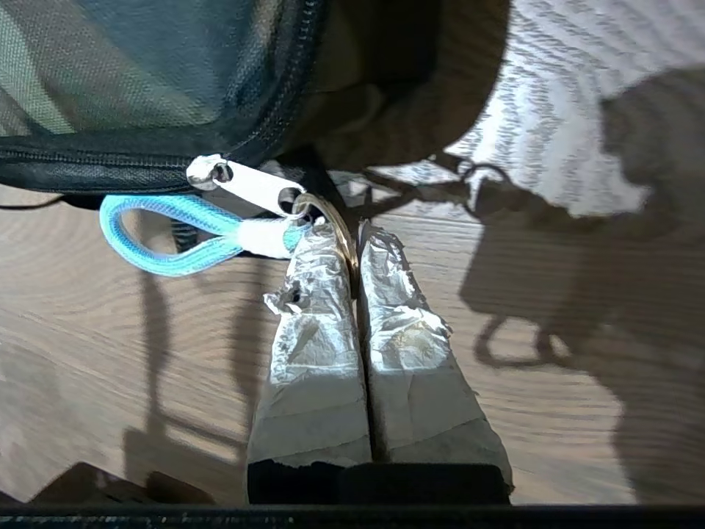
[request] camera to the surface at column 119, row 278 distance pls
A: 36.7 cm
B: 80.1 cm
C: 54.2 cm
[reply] A
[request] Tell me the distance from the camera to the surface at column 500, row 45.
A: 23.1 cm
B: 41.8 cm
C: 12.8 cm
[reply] A
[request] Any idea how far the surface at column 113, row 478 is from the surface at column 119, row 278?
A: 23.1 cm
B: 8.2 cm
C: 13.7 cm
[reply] A
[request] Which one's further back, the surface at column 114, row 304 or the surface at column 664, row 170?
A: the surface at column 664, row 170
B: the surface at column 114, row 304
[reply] B
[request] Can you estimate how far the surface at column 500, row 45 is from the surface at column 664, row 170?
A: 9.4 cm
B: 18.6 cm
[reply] A
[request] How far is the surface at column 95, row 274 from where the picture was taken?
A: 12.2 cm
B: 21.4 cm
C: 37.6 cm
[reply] C
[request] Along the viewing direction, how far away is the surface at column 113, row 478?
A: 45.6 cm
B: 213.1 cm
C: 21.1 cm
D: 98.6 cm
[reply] A
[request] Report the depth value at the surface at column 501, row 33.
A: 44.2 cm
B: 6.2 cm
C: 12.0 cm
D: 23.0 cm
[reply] D
